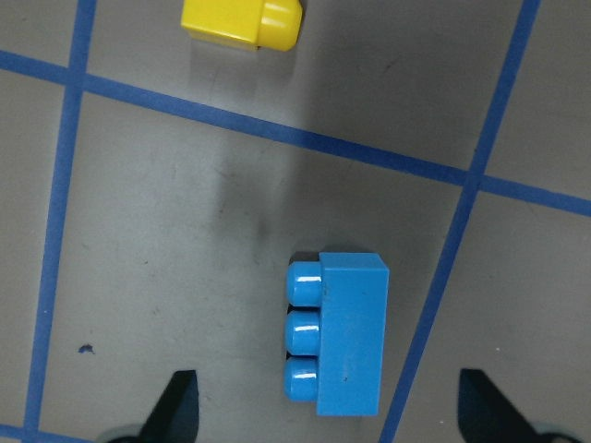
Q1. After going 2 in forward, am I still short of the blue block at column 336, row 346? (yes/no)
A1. yes

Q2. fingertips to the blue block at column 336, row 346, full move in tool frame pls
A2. 0.4 in right, 0.9 in down, 3.4 in forward

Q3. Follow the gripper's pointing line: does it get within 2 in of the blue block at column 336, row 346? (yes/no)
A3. yes

